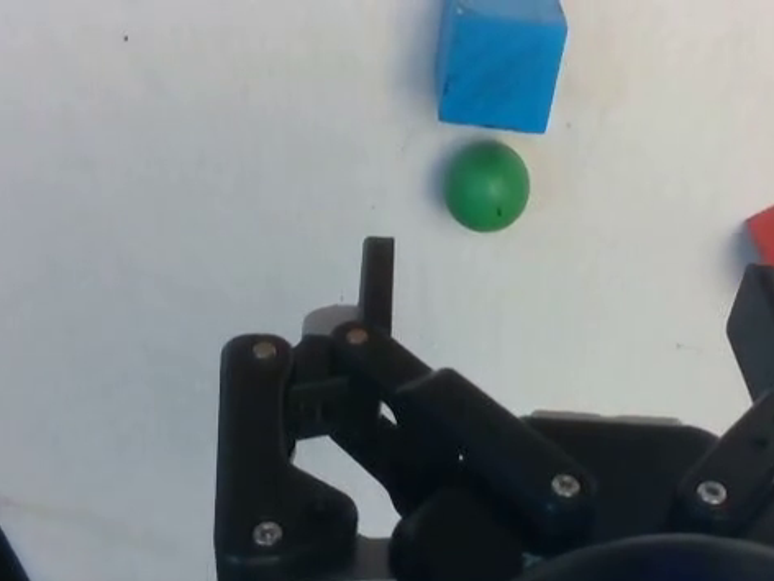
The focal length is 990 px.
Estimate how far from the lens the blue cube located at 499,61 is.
16.6 inches.
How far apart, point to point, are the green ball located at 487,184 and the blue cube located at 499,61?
2.8 inches.
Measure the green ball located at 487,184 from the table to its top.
1.6 inches.
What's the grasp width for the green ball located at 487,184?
1.6 inches.
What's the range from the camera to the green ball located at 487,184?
18.9 inches.
